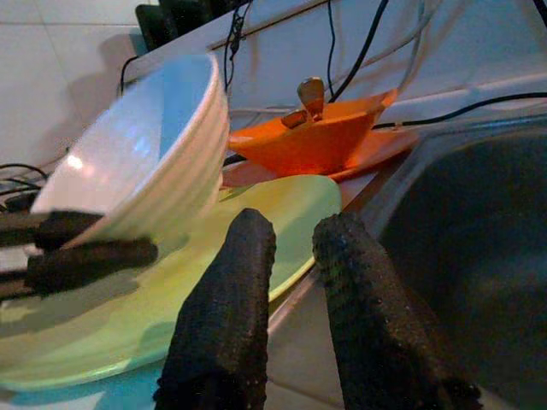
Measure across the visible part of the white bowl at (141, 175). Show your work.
Actual size ≈ 10.8 cm
Endpoints: (74, 245), (223, 92)
Size in pixels = √((223 - 74)² + (245 - 92)²) = 214 px
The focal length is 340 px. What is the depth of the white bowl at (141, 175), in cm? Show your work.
Distance = focal length × actual size / size in pixels = 340 × 10.8 / 214 = 17.2 cm
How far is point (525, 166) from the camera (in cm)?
35.7
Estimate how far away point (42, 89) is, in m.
0.701
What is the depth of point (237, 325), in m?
0.060
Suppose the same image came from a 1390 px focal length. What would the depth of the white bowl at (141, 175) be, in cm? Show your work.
Distance = focal length × actual size / size in pixels = 1390 × 10.8 / 214 = 70.1 cm
